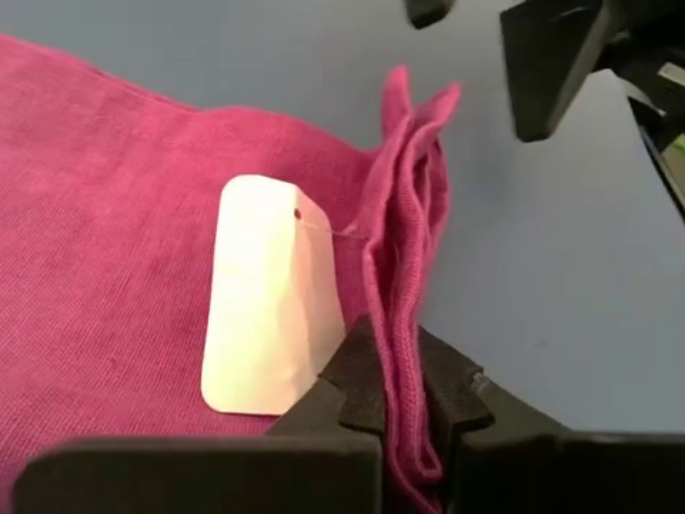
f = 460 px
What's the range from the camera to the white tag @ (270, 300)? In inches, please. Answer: 4.5 in
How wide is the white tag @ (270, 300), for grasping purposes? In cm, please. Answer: 3.2 cm
